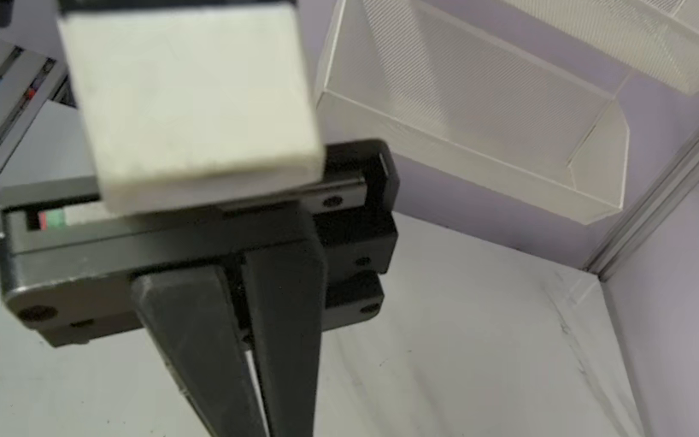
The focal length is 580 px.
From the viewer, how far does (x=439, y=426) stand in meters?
0.543

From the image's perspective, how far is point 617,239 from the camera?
0.800 metres

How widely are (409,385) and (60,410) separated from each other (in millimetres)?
293

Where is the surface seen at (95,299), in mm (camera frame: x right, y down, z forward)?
(-60, 20, 153)

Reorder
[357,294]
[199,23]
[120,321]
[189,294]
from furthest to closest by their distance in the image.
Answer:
[357,294], [120,321], [189,294], [199,23]

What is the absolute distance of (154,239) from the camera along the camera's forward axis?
0.496 ft

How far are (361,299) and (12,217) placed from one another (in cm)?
9.7

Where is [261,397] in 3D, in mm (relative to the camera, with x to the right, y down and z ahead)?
(-23, 46, 158)

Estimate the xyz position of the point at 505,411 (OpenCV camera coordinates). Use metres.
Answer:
(0.168, 0.194, 0.580)

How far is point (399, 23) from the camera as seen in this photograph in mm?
618

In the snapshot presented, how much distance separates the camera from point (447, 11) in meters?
0.616

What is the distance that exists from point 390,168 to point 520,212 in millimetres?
630

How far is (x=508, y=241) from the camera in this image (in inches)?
31.13

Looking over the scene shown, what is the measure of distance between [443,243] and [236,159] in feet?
2.178

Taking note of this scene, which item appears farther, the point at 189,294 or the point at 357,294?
the point at 357,294

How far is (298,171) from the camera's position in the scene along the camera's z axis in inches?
3.62

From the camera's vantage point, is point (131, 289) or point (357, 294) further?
point (357, 294)

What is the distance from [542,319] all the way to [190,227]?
626 mm

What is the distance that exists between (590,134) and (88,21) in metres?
0.669

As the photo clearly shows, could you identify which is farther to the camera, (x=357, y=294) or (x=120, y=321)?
(x=357, y=294)

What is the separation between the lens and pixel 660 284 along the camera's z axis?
2.345 ft

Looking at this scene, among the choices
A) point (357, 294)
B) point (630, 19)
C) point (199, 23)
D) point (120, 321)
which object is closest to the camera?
point (199, 23)

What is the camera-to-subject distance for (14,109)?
66.0 centimetres
